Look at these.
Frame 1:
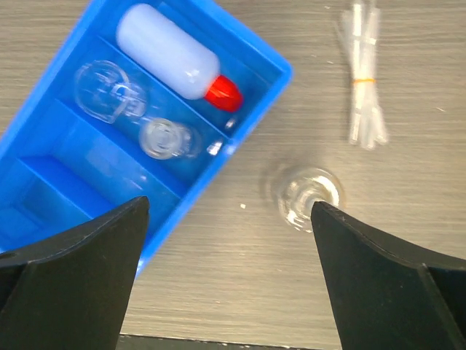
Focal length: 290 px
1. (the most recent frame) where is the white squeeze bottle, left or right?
left
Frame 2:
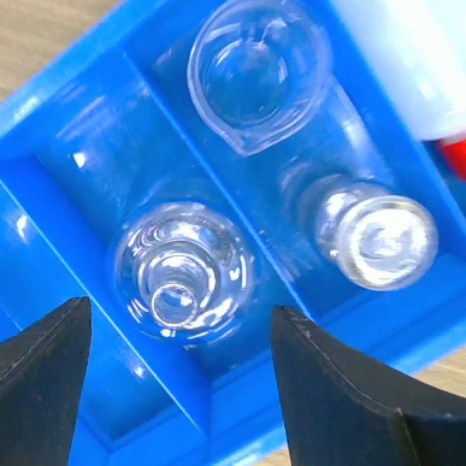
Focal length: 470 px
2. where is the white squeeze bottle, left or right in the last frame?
right
